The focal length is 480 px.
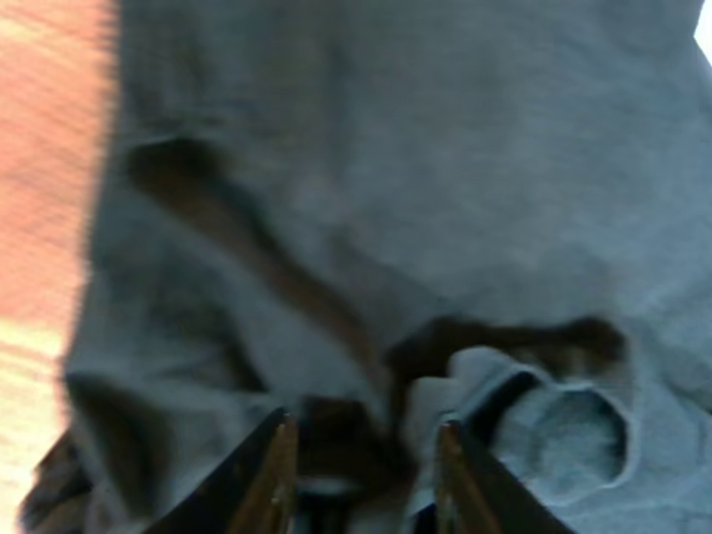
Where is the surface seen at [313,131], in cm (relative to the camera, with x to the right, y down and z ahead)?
(-1.2, -4.0, 14.2)

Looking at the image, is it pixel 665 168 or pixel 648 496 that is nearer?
pixel 665 168

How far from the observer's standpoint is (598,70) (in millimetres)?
133

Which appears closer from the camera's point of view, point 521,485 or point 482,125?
point 521,485

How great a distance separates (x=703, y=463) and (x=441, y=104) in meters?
0.161

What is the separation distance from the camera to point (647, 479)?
0.559 feet

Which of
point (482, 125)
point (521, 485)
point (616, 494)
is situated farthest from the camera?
point (616, 494)

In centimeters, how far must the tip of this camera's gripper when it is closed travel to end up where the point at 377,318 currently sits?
6.4

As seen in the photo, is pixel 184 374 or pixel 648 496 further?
pixel 648 496

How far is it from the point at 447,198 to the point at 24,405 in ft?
0.590

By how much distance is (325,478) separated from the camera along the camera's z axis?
151 millimetres

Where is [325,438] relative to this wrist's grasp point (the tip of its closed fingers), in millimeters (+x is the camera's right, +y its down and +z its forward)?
(-11, 22, 61)

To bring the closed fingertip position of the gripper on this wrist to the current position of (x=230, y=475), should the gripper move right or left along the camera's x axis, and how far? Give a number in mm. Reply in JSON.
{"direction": "left", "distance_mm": 19}

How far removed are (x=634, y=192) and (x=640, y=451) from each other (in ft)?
0.299

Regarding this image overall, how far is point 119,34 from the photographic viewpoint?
5.52 inches

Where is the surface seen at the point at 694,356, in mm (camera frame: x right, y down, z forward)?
(118, 31, 163)

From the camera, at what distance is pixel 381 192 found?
0.480ft

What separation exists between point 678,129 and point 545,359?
0.264 feet

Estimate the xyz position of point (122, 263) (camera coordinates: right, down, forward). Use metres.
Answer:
(-0.069, -0.001, 0.144)

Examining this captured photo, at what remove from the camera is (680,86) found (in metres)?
0.135

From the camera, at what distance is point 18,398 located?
18.9 centimetres

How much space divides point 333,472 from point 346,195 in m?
0.087

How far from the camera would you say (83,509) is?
0.153 meters

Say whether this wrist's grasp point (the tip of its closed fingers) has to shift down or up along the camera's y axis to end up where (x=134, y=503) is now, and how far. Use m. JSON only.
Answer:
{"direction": "down", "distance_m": 0.035}

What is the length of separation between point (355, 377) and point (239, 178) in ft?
0.235

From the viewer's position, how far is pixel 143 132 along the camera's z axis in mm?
146

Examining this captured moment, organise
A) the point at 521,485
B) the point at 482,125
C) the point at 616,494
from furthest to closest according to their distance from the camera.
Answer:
1. the point at 616,494
2. the point at 482,125
3. the point at 521,485
